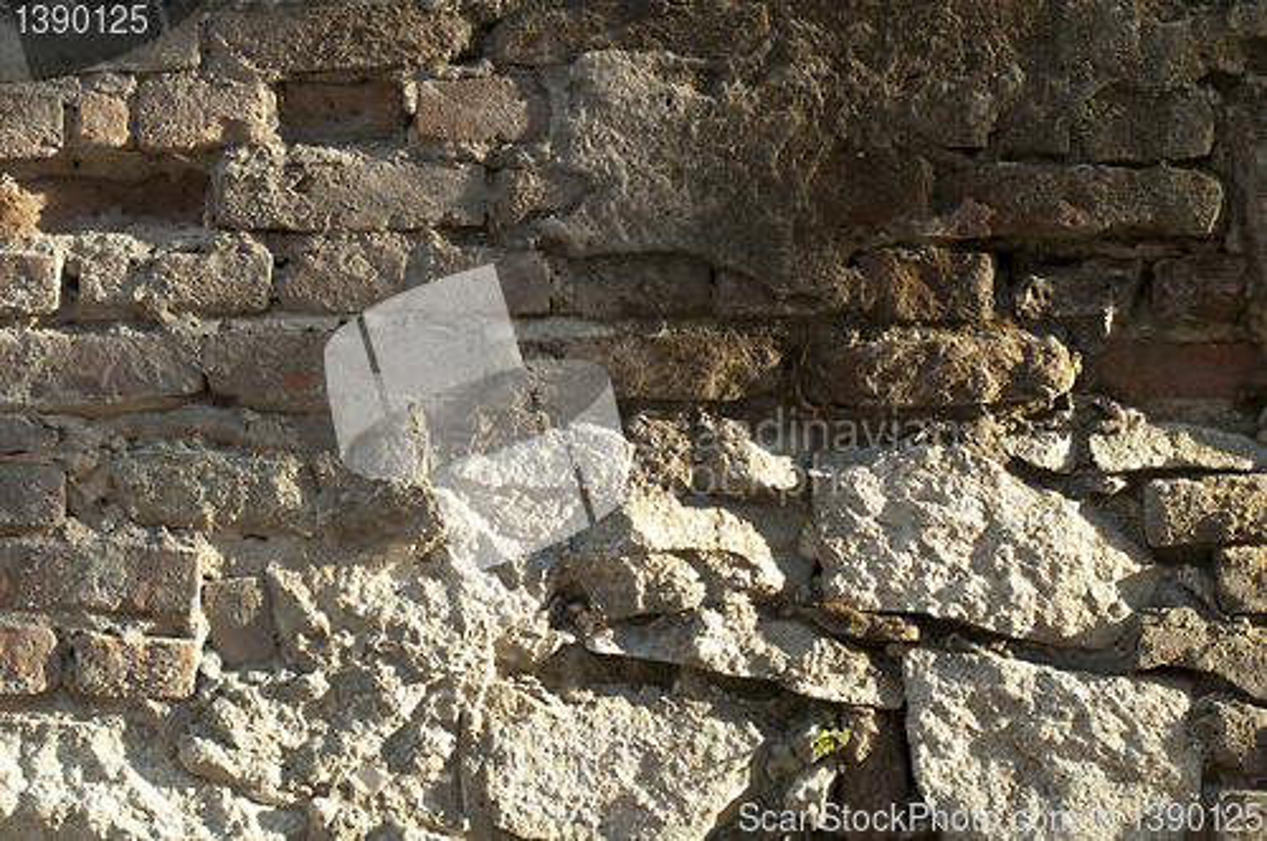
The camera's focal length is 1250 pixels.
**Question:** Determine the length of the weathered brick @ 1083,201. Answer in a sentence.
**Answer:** Taking its longest dimension, the weathered brick @ 1083,201 measures about 24.9 cm.

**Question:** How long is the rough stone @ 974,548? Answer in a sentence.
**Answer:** Along its longest axis, the rough stone @ 974,548 measures 30.3 cm.

